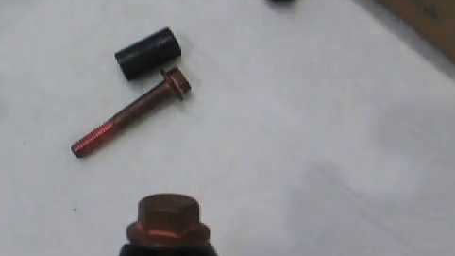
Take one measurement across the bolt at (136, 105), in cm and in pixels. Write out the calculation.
Actual size ≈ 7.1 cm
Endpoints: (76, 141), (184, 77)
Size in pixels = √((184 − 76)² + (141 − 77)²) = 126 px
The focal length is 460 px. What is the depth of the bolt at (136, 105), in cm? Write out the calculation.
Distance from the camera = focal length × actual size / size in pixels = 460 × 7.1 / 126 = 25.9 cm
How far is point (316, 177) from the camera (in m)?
0.26
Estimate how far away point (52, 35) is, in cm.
27.2
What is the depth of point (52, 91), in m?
0.27
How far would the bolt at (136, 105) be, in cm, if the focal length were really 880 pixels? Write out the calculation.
Distance from the camera = focal length × actual size / size in pixels = 880 × 7.1 / 126 = 49.6 cm
